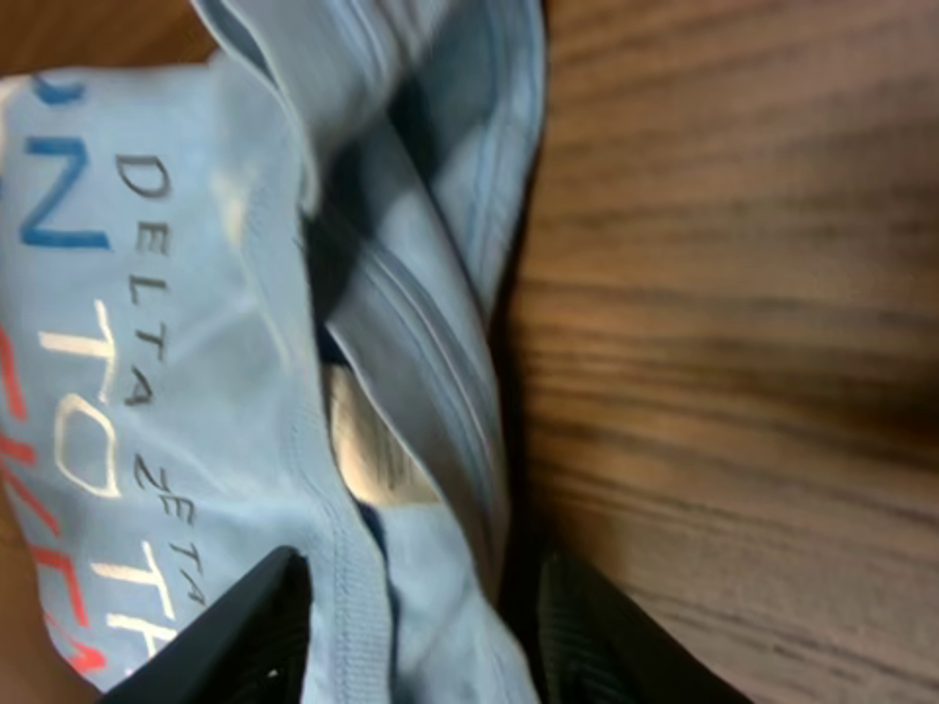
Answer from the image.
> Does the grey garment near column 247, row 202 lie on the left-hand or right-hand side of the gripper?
left
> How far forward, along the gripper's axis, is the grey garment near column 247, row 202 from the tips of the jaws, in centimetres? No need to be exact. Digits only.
7
